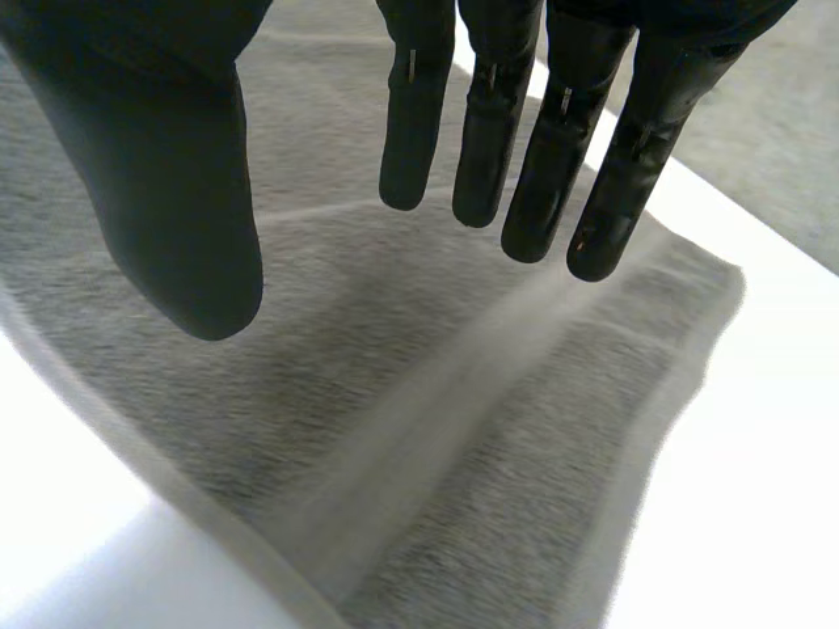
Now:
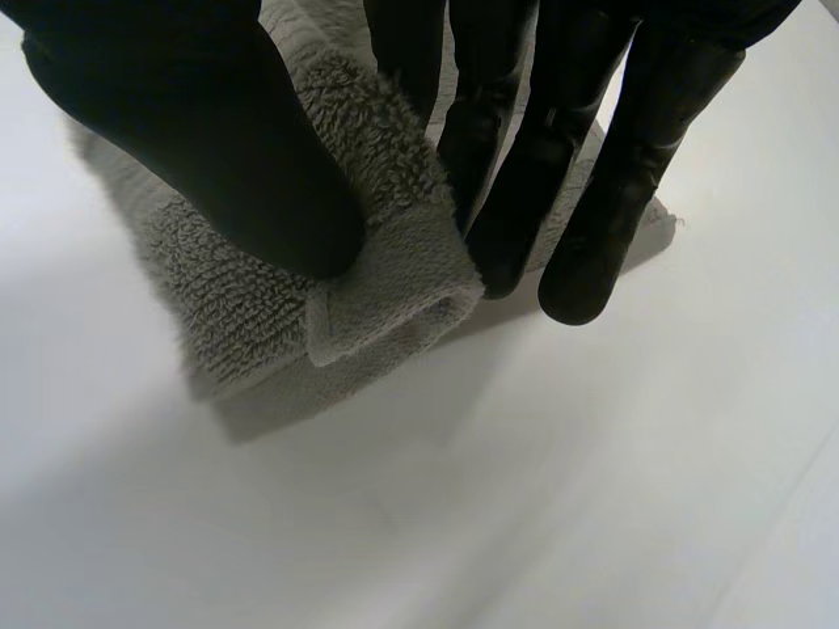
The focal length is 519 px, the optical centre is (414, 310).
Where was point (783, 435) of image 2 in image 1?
out of view
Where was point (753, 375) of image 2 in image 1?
out of view
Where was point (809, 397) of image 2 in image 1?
out of view
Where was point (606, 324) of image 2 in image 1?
[729, 588]
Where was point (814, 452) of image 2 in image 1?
out of view
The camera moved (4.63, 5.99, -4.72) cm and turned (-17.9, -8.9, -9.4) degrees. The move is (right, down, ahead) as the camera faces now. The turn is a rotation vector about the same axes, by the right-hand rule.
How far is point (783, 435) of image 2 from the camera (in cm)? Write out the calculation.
Same point in image 1: out of view, so can't triangulate
Depth ≈ 27.1 cm
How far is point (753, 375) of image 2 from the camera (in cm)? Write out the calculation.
Same point in image 1: out of view, so can't triangulate
Depth ≈ 27.8 cm
